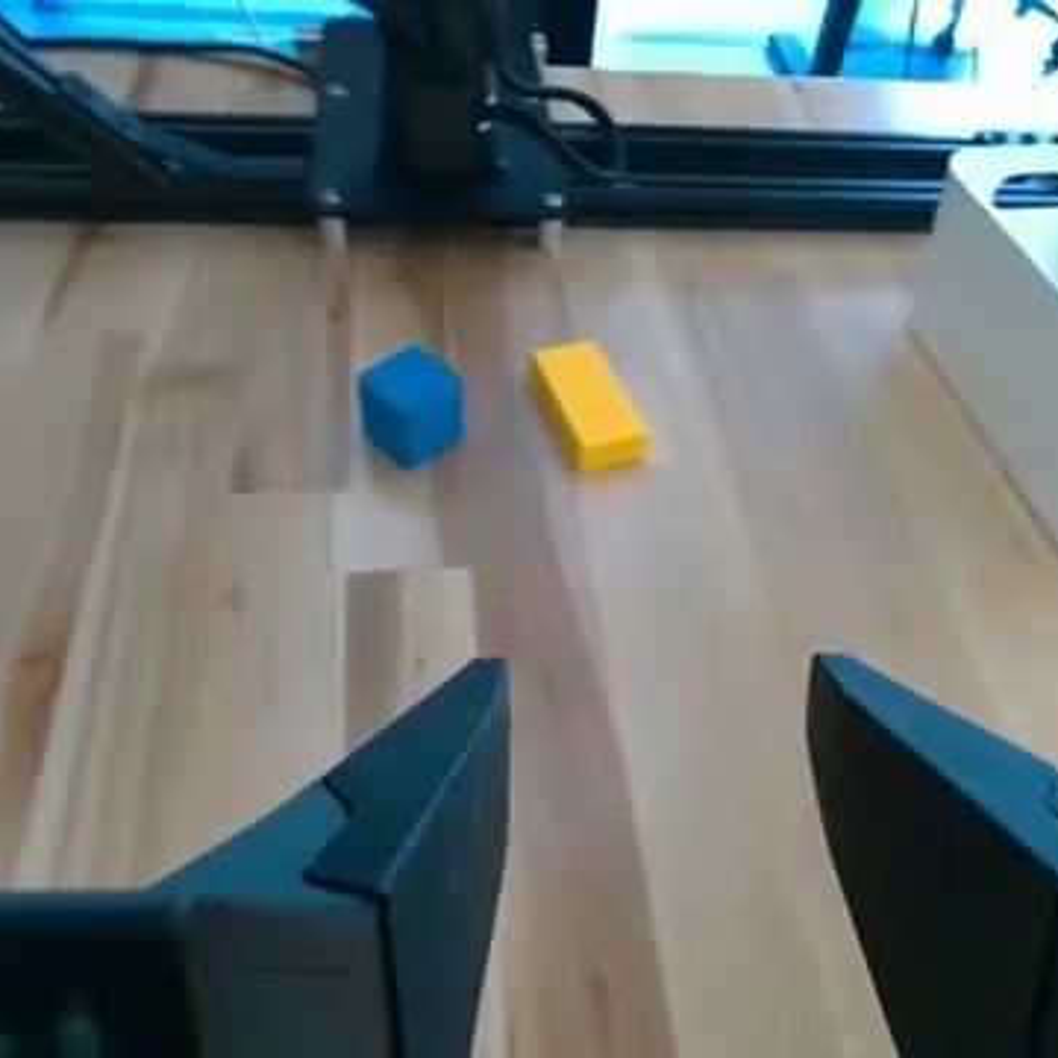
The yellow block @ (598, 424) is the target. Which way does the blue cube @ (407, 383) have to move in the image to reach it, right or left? right
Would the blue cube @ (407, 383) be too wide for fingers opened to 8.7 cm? nope
